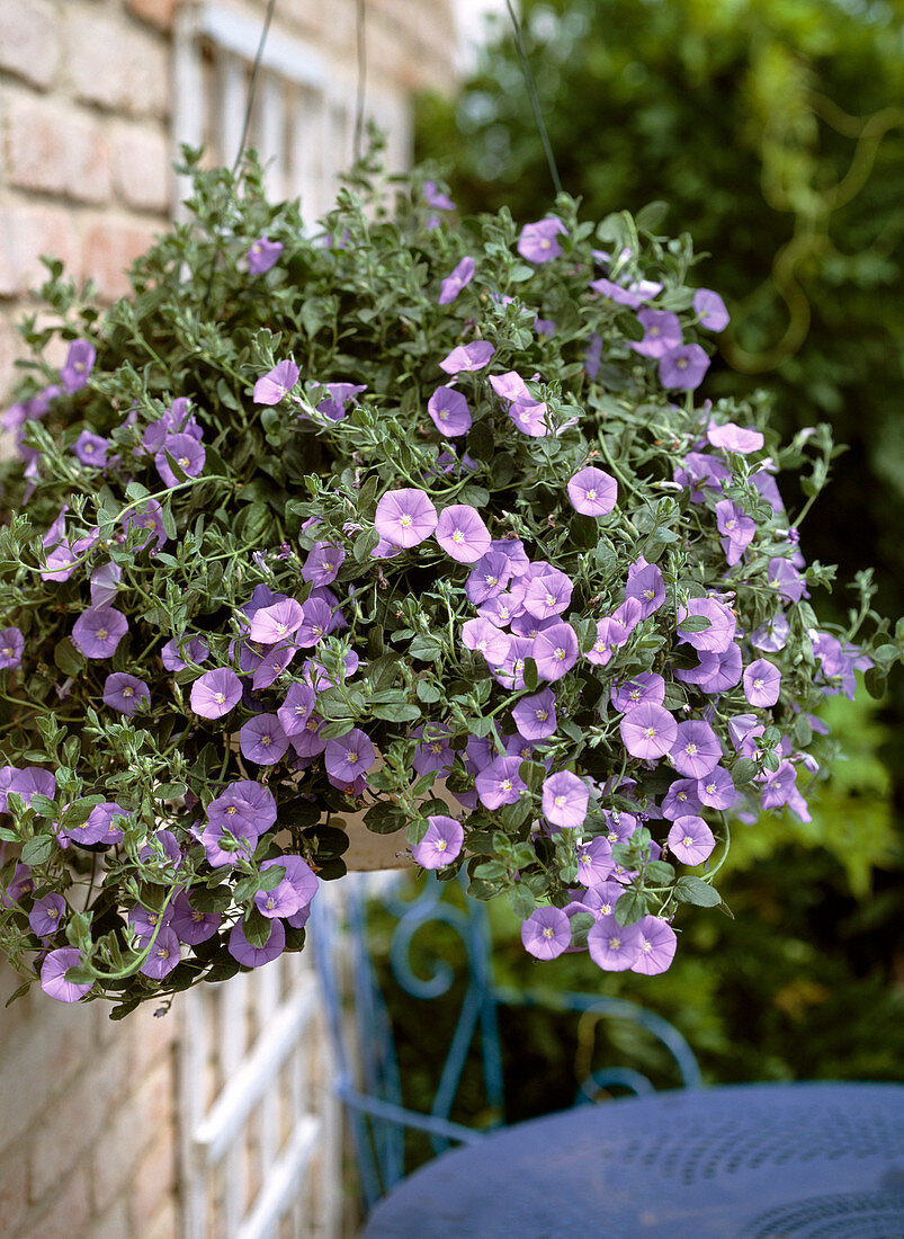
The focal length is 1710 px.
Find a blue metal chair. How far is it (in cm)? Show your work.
Pixel: (470, 1026)
Endpoints: (318, 970), (700, 1086)
Size in the image = √((700 - 318)² + (1086 - 970)²) = 399 px
True size ≈ 50.0 cm
Distance from the camera = focal length × true size / size in the image = 1710 × 50.0 / 399 = 214.3 cm
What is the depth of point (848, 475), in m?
2.298
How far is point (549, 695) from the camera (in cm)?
103.5
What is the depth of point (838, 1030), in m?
2.258
